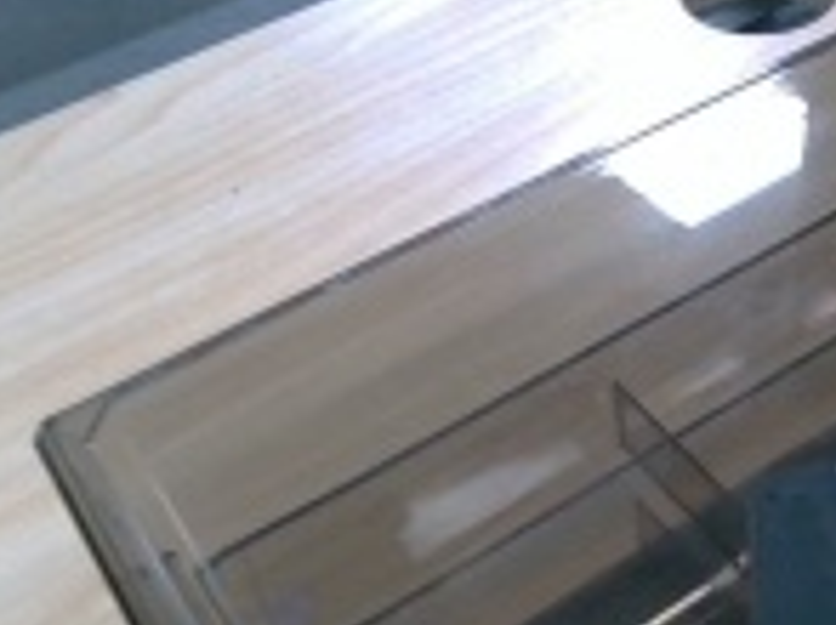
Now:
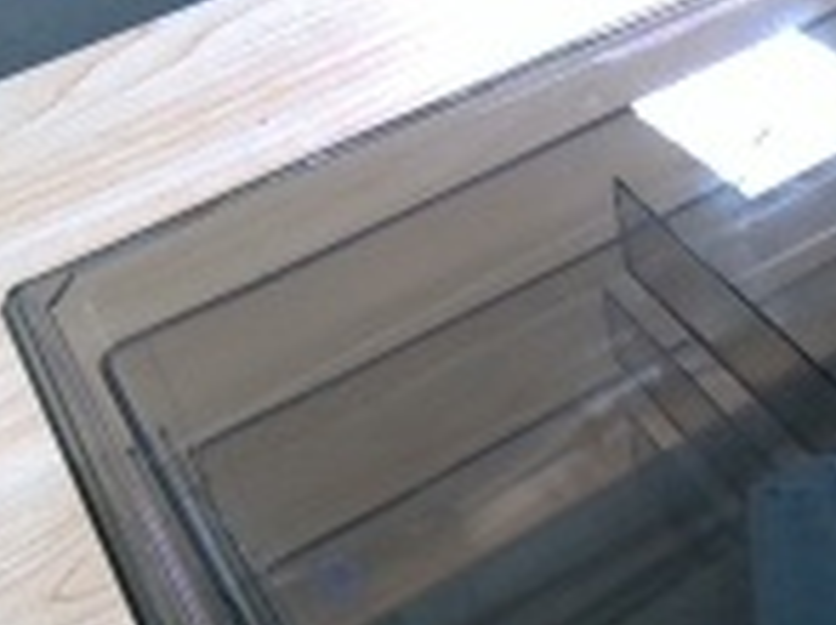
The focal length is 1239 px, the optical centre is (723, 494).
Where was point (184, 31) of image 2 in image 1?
[149, 97]
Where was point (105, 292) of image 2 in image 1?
[136, 419]
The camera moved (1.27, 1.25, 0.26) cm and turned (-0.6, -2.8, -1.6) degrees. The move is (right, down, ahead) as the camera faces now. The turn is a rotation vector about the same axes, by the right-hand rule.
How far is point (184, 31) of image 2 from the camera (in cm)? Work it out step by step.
Match in image 1: (149, 97)
Lens distortion: small
Corrected for the turn = (149, 97) rotated by (0.6, 2.8, 1.6) degrees = (230, 76)
Shift in x = 230 - 184 = 46 px
Pixels from centre = 230 - 723 = -493 px
Depth = (focal length · move right - pixels from centre · move ahead) / shift = (1239 · 1.27 - (-493) · 0.26) / 46 = (1573.53 - (-128.18)) / 46 = 1701.71 / 46 = 37.0 cm
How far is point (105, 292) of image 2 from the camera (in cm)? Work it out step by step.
Match in image 1: (136, 419)
Lens distortion: small
Corrected for the turn = (136, 419) rotated by (0.6, 2.8, 1.6) degrees = (211, 393)
Shift in x = 211 - 105 = 106 px
Pixels from centre = 211 - 723 = -512 px
Depth = (focal length · move right - pixels from centre · move ahead) / shift = (1239 · 1.27 - (-512) · 0.26) / 106 = (1573.53 - (-133.12)) / 106 = 1706.65 / 106 = 16.1 cm
